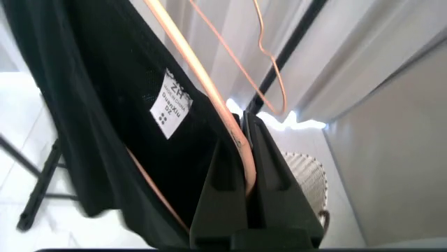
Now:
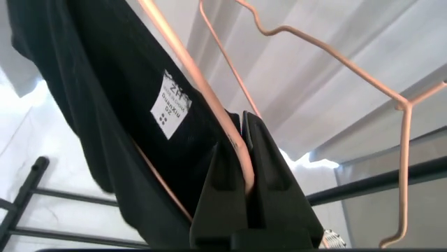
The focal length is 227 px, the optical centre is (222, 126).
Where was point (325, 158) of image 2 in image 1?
[312, 118]
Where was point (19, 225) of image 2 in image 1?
[49, 191]
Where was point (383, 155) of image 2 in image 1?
[359, 104]
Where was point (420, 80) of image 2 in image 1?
[360, 18]
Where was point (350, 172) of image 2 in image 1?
[335, 128]
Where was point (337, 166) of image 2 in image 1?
[324, 125]
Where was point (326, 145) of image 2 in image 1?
[307, 102]
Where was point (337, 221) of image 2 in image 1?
[330, 172]
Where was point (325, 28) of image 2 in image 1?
out of view
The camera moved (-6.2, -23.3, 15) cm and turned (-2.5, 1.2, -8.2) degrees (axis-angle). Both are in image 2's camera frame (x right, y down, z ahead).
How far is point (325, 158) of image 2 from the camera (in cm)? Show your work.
Same point in image 1: (312, 118)
Lens distortion: small
Without the rotation = (312, 118) rotated by (2.5, -1.2, 8.2) degrees = (308, 121)
Parallax in y = 121 - 158 = -37 px
Pixels from centre = 121 - 126 = -5 px
Depth = (focal length * move down - pixels from centre * move ahead) / parallax = (227 * (-23.3) - (-5) * 15) / (-37) = (-5289.1 - (-75)) / (-37) = -5214.1 / (-37) = 140.9 cm
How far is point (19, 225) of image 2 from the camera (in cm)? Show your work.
Same point in image 1: (49, 191)
Lens distortion: too large to triangulate
Estimated depth: about 81.0 cm
